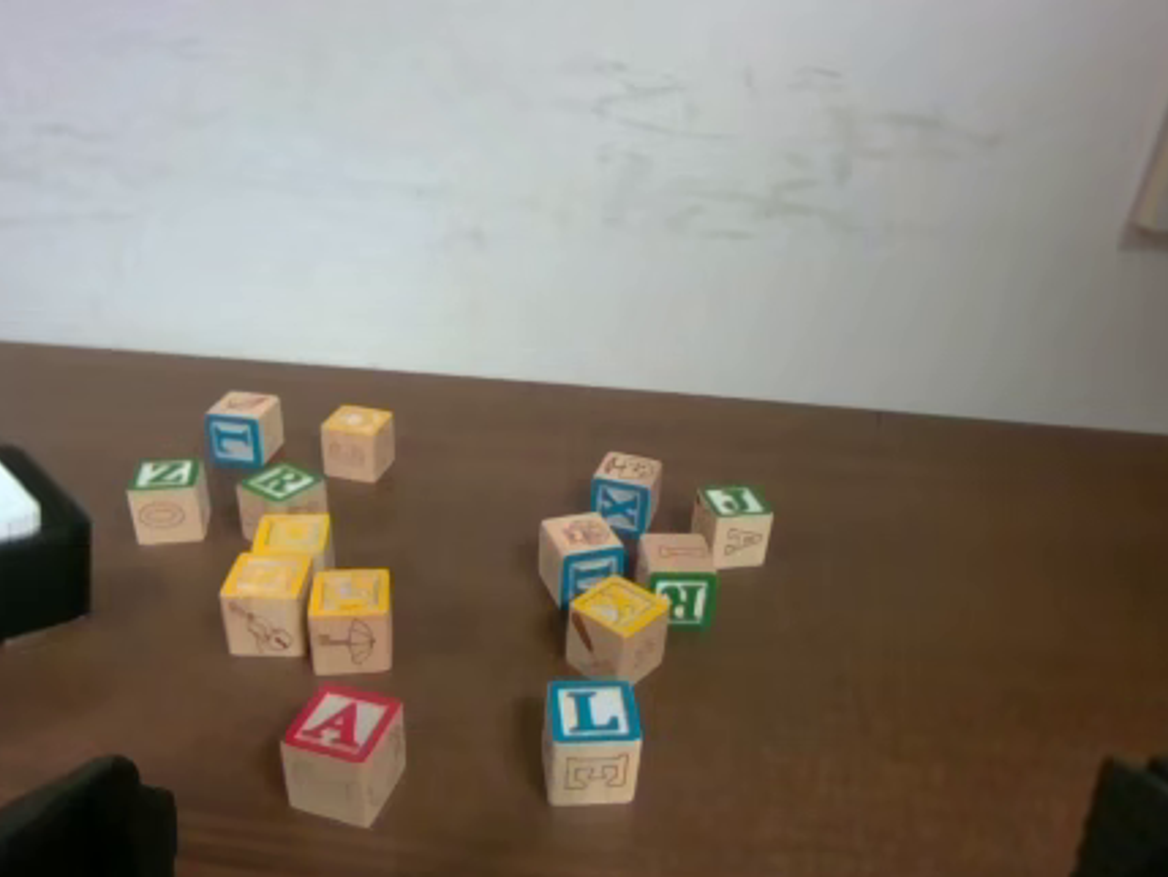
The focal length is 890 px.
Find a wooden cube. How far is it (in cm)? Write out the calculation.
Position in the image: (347, 734)
Edge pixels: (326, 814), (359, 693)
Apparent size = √((359 - 326)² + (814 - 693)²) = 125 px
Physical size ≈ 4.0 cm
Depth = focal length · physical size / apparent size = 890 · 4.0 / 125 = 28.5 cm
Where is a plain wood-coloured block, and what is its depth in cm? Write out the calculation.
Position in the image: (358, 434)
Edge pixels: (358, 407), (358, 480)
Apparent size = 480 - 407 = 73 px
Physical size ≈ 4.1 cm
Depth = focal length · physical size / apparent size = 890 · 4.1 / 73 = 50.0 cm
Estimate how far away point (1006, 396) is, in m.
0.638
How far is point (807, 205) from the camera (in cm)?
57.2
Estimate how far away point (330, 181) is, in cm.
57.0
